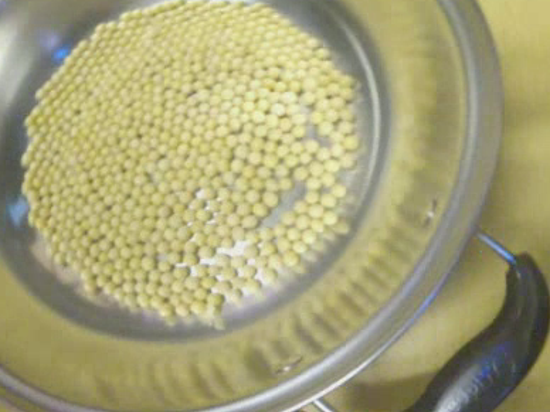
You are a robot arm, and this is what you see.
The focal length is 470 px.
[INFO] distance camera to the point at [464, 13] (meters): 0.133
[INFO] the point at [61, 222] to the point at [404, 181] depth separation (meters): 0.049
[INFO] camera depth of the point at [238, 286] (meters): 0.186
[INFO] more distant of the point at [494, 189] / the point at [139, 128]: point at [139, 128]
